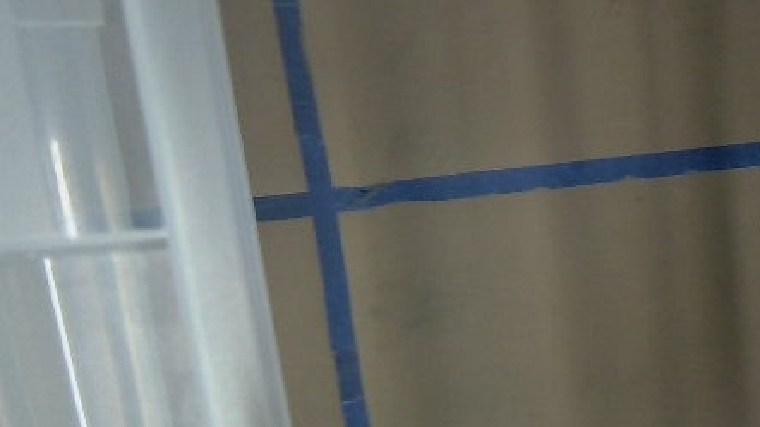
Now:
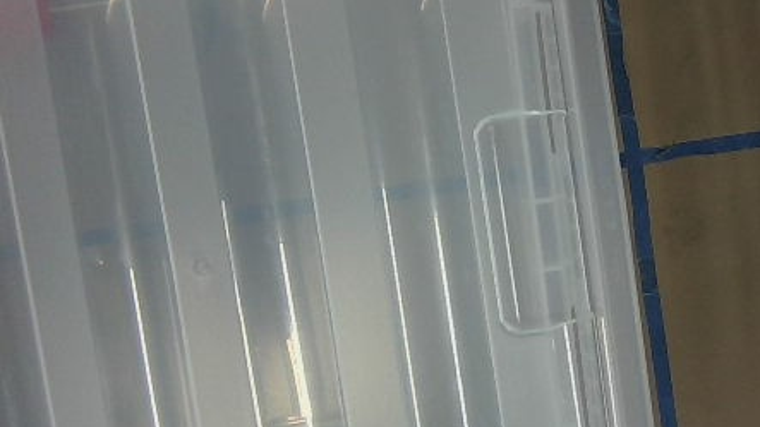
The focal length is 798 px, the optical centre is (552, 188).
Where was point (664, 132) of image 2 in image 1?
[369, 165]
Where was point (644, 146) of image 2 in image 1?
[338, 185]
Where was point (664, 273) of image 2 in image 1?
[372, 372]
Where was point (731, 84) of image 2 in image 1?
[474, 95]
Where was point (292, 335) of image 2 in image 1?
out of view
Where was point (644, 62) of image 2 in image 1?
[335, 55]
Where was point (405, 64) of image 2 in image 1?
out of view
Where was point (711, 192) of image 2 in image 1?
[441, 257]
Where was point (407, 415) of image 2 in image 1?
out of view
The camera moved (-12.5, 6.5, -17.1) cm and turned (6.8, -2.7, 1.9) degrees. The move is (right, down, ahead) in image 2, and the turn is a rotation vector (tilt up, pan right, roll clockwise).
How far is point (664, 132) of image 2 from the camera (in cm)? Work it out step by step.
Match in image 1: (369, 165)
Lens distortion: small
Corrected for the turn = (369, 165) rotated by (-6.8, 2.7, -1.9) degrees = (408, 265)
Shift in x = 408 - 664 = -256 px
Pixels from centre = 408 - 552 = -144 px
Depth = (focal length · move right - pixels from centre · move ahead) / shift = (798 · (-12.5) - (-144) · (-17.1)) / (-256) = (-9975 - 2462.4) / (-256) = -12437.4 / (-256) = 48.6 cm
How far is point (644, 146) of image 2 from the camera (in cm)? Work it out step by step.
Match in image 1: (338, 185)
Lens distortion: small
Corrected for the turn = (338, 185) rotated by (-6.8, 2.7, -1.9) degrees = (378, 286)
Shift in x = 378 - 644 = -266 px
Pixels from centre = 378 - 552 = -174 px
Depth = (focal length · move right - pixels from centre · move ahead) / shift = (798 · (-12.5) - (-174) · (-17.1)) / (-266) = (-9975 - 2975.4) / (-266) = -12950.4 / (-266) = 48.7 cm
